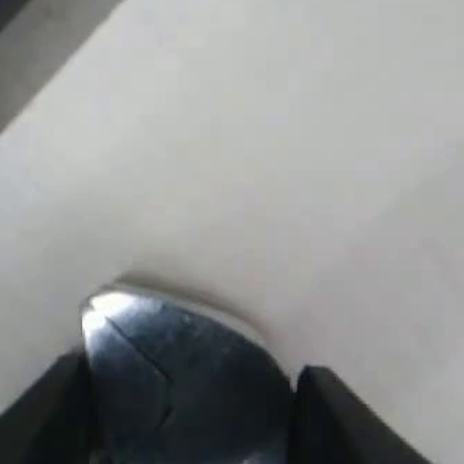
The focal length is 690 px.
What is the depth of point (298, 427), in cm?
11.1
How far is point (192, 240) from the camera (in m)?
0.114
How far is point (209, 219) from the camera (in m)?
0.114
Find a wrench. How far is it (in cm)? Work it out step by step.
Position in the image: (186, 404)
Opposite edges: (94, 441), (286, 452)
Span in pixels = sqrt((286 - 94)**2 + (452 - 441)**2) = 192 px
True span ~ 3.2 cm
Distance = focal length * true span / span in pixels = 690 * 3.2 / 192 = 11.5 cm
